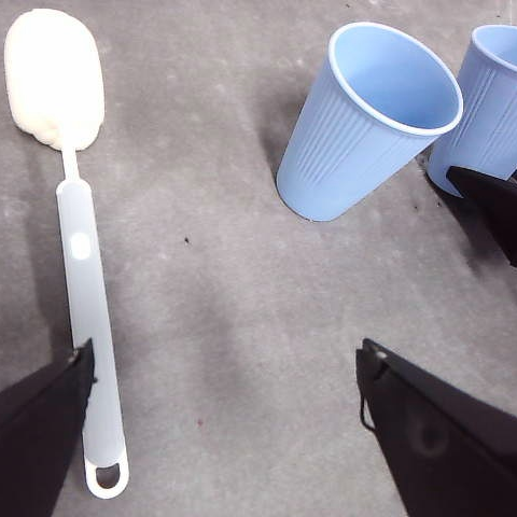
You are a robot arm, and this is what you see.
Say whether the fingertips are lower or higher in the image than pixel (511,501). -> higher
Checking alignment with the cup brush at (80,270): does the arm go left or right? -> left
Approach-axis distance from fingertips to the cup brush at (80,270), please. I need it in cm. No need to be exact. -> 12 centimetres
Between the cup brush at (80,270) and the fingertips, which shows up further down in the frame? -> the fingertips
